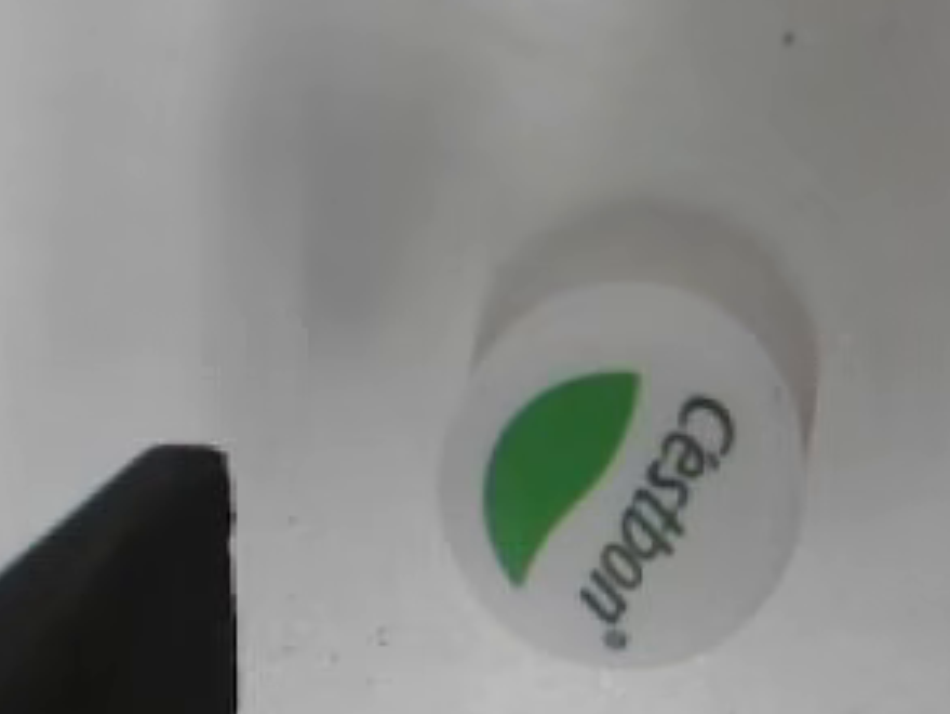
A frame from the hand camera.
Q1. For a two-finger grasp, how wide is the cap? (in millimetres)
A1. around 30 millimeters

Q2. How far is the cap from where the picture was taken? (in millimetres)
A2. around 132 millimeters

